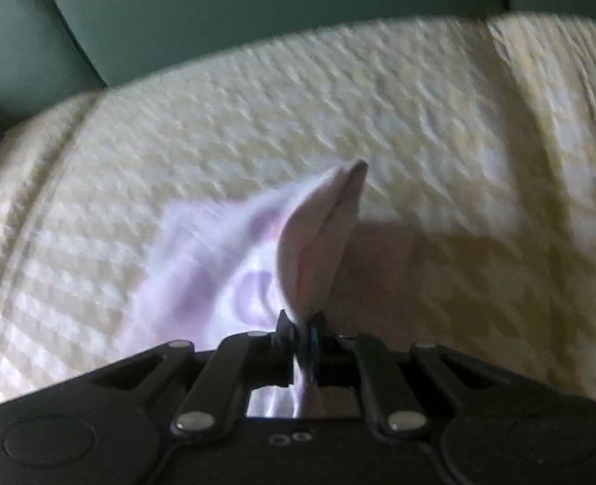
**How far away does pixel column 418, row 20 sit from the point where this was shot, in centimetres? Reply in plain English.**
The distance between the lens and pixel column 418, row 20 is 32.2 centimetres.

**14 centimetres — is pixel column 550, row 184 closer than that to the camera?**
no

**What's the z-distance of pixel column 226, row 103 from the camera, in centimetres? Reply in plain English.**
The distance between the lens and pixel column 226, row 103 is 35.5 centimetres.

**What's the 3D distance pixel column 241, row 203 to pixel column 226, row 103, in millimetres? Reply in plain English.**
Measured in 3D, the distance from pixel column 241, row 203 to pixel column 226, row 103 is 144 millimetres.

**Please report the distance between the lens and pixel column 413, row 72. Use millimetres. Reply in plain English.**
The z-distance from the camera to pixel column 413, row 72 is 284 millimetres.

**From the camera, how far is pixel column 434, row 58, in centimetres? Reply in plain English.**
Pixel column 434, row 58 is at a depth of 28.4 centimetres.

